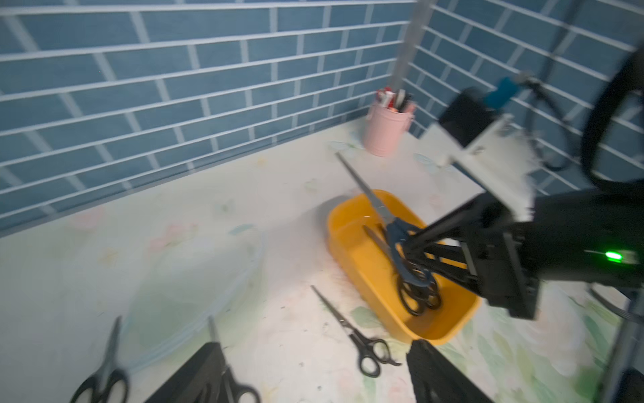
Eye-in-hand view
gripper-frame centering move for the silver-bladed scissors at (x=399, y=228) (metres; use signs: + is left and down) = -0.088, 0.031
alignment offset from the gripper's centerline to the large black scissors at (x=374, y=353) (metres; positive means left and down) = -0.088, 0.233
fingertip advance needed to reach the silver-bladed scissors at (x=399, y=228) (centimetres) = 14.1
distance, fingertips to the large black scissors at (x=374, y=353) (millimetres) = 289
